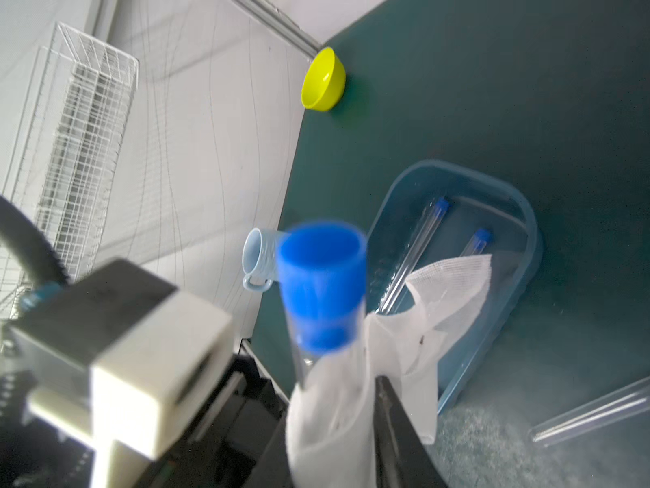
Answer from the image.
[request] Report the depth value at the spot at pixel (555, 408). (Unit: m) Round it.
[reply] Looks like 0.22 meters.
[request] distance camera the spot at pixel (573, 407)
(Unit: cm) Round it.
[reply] 21 centimeters.
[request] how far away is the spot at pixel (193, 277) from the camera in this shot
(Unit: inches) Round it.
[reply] Its depth is about 25 inches.
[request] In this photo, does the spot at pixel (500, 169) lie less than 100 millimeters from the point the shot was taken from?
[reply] no
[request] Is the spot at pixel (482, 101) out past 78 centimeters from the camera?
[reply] no
